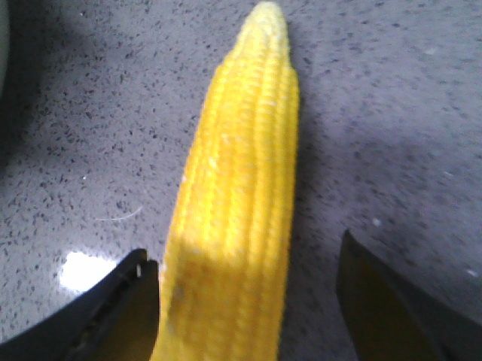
What's the remaining forward stroke to the corn located at x=237, y=218 in centimeters? No need to be exact. Answer in JSON.
=> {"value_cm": 2}
